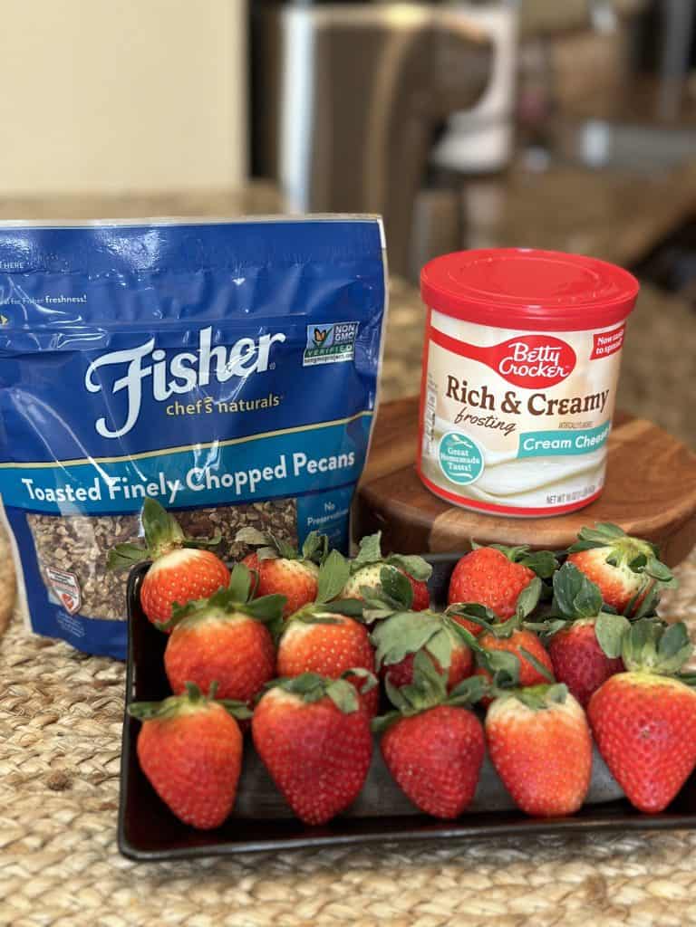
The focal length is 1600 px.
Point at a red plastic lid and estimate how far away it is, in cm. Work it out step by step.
Location: (528, 288)
Endpoints: (420, 281), (635, 296)
Span in pixels = √((635 - 420)² + (296 - 281)²) = 216 px
True span ≈ 8.6 cm
Depth = focal length · true span / span in pixels = 1600 · 8.6 / 216 = 63.7 cm
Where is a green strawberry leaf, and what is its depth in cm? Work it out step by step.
Location: (172, 703)
Endpoints: (130, 715), (242, 702)
Span in pixels = √((242 - 130)² + (715 - 702)²) = 113 px
True span ≈ 3.7 cm
Depth = focal length · true span / span in pixels = 1600 · 3.7 / 113 = 52.4 cm
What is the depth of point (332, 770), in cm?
52.1
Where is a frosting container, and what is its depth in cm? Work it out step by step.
Location: (520, 378)
Endpoints: (502, 513), (536, 250)
Span in pixels = √((536 - 502)² + (513 - 250)²) = 265 px
True span ≈ 10.6 cm
Depth = focal length · true span / span in pixels = 1600 · 10.6 / 265 = 64.0 cm
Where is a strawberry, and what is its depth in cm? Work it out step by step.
Location: (432, 741)
Endpoints: (421, 651), (443, 817)
Span in pixels = √((443 - 421)² + (817 - 651)²) = 167 px
True span ≈ 5.5 cm
Depth = focal length · true span / span in pixels = 1600 · 5.5 / 167 = 52.7 cm
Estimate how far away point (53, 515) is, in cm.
62.5
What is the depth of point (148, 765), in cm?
52.0
